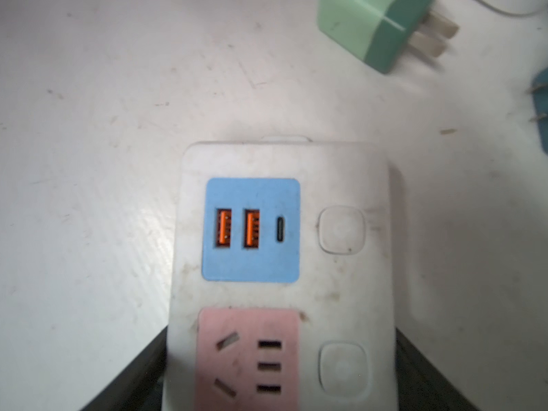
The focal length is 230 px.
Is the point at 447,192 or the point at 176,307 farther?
the point at 447,192

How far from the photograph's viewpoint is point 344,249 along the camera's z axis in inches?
2.98

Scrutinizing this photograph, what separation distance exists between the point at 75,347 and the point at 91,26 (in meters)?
0.154

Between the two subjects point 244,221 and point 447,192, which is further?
point 447,192

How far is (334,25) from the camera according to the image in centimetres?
10.7

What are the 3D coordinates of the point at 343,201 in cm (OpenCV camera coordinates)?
(2.4, -0.1, 7.8)

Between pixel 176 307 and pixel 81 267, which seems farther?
pixel 81 267

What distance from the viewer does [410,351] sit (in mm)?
74

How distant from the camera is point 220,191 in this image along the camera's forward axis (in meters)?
0.081

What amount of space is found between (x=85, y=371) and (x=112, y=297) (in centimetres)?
3.2

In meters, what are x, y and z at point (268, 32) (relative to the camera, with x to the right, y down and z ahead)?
(-0.003, -0.086, 0.121)

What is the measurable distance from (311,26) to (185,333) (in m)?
0.143

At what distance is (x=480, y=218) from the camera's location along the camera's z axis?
10.7 centimetres

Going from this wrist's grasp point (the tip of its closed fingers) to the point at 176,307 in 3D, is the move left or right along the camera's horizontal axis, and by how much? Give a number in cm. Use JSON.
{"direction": "left", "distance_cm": 3.3}

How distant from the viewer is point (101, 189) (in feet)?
0.380

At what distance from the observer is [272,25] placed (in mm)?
121

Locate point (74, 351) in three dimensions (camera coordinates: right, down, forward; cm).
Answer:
(-9.1, 6.3, 10.9)

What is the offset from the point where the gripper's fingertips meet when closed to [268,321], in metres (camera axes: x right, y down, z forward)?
(-0.003, -0.015, -0.022)

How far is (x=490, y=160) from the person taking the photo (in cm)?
10.9

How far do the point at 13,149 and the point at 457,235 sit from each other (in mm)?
224

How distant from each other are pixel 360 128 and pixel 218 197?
7.8 cm

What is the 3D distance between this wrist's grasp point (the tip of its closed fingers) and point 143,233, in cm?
7.6

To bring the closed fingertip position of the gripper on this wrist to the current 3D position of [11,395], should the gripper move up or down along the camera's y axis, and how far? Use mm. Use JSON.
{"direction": "down", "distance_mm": 31}

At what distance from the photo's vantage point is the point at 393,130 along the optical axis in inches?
4.43

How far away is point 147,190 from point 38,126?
6.8 cm
